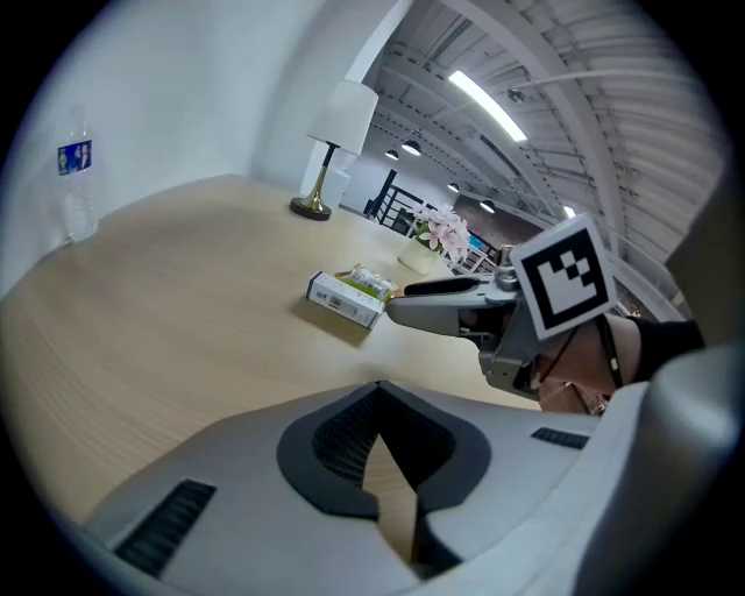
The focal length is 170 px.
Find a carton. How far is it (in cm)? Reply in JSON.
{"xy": [343, 298], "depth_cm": 22.2}
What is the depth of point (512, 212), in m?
4.56
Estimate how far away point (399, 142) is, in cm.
473.9
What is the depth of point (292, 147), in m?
0.71
